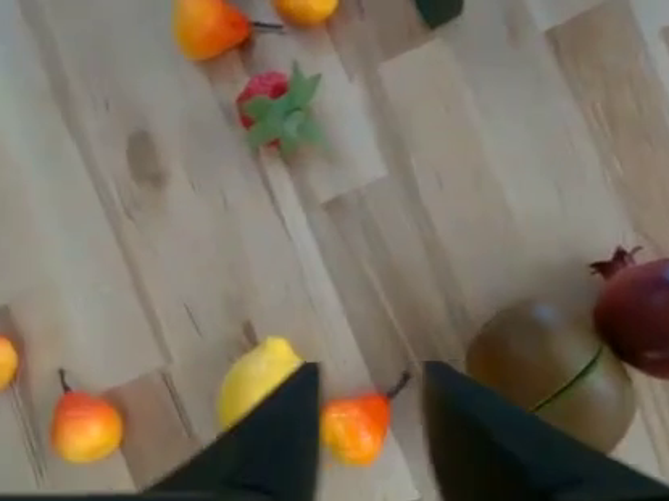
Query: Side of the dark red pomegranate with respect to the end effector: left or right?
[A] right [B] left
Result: A
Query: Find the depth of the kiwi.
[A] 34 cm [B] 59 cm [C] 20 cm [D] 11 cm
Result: C
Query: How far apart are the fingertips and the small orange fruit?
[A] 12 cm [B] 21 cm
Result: A
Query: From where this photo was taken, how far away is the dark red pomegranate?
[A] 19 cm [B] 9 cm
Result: A
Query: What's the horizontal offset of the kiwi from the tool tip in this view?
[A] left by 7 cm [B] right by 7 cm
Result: B
